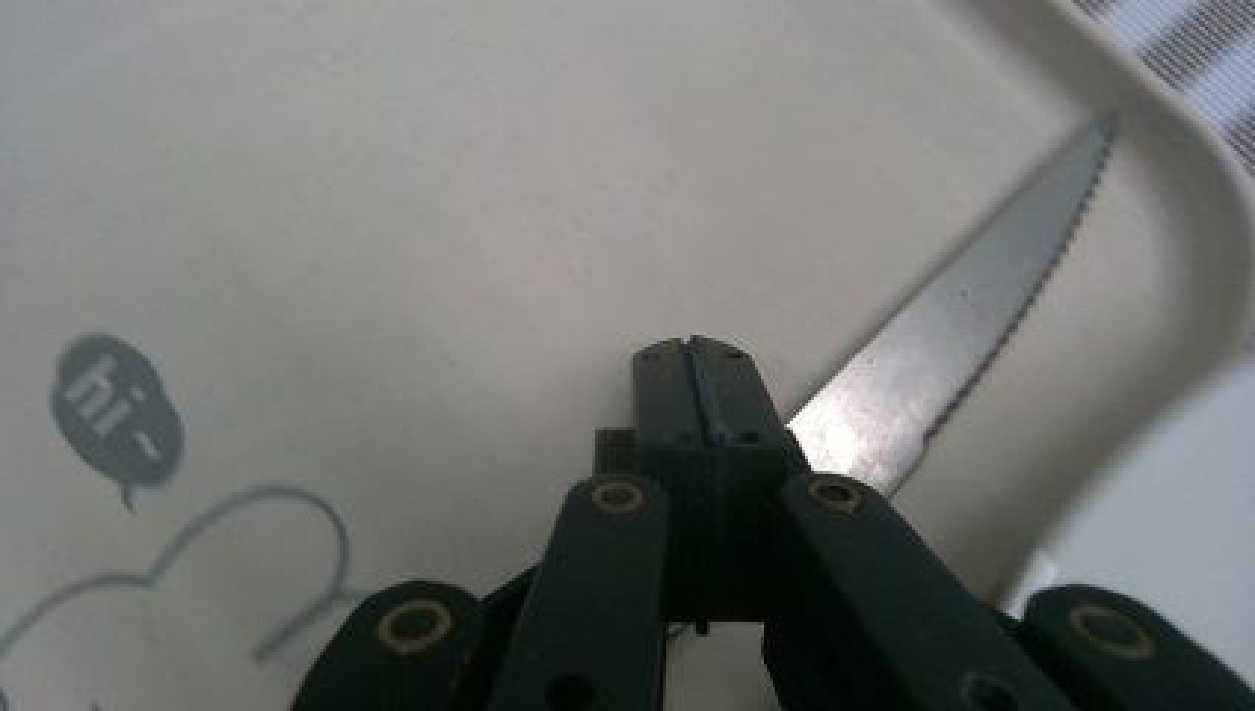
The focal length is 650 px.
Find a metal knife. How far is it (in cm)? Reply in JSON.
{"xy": [868, 422], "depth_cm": 11.4}
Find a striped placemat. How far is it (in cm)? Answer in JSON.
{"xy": [1191, 37], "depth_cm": 13.4}
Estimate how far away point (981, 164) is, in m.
0.12
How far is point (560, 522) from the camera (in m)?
0.07
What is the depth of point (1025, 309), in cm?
11.8
